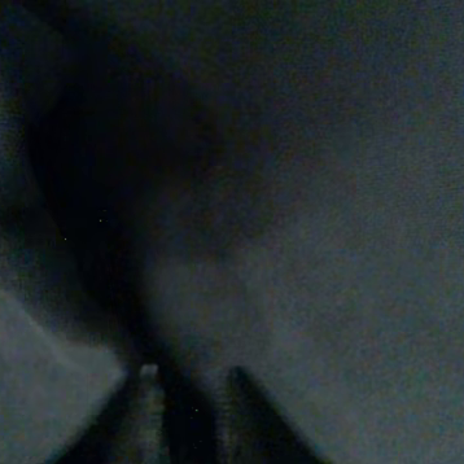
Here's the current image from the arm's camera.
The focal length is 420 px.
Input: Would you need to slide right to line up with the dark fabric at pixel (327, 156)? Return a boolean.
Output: True
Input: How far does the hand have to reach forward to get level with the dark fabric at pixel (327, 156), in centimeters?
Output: That'd be 3.1 cm.
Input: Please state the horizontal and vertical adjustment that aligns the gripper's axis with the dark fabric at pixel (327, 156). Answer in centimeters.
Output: You'd move 3.5 cm to the right and 4.5 cm up.
